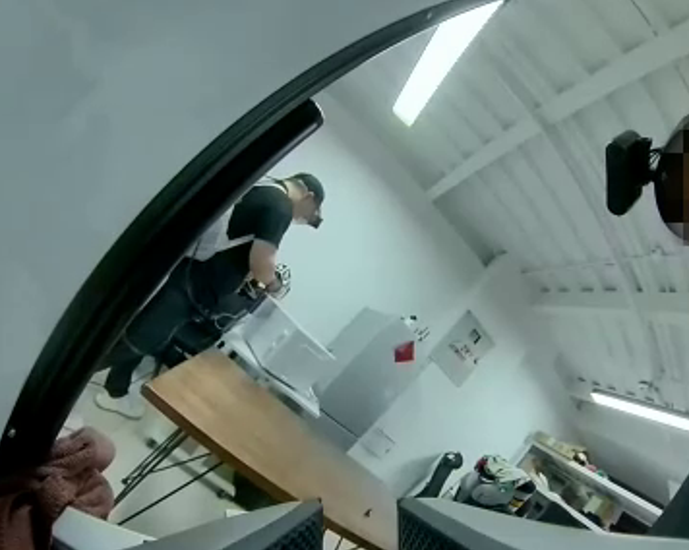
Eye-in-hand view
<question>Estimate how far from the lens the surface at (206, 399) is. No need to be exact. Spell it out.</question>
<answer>Two feet</answer>
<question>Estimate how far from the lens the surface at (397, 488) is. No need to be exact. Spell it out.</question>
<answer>Seven feet</answer>
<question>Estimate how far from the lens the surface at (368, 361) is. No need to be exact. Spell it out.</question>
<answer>Six feet</answer>
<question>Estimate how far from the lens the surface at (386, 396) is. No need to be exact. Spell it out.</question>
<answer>Six feet</answer>
